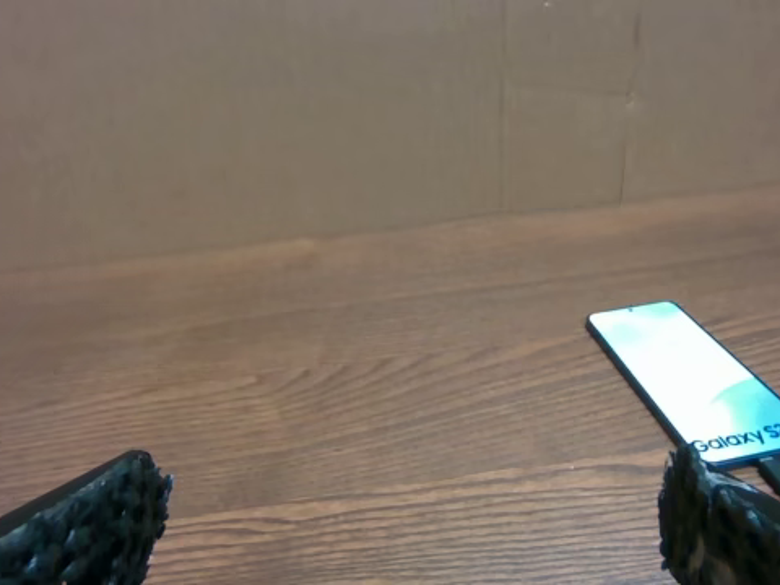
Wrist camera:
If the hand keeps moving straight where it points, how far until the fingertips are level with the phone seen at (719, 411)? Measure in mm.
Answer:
184 millimeters
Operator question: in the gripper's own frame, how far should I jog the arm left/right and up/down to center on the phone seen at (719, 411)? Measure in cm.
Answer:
18.2 centimeters to the right, 13.3 centimeters down
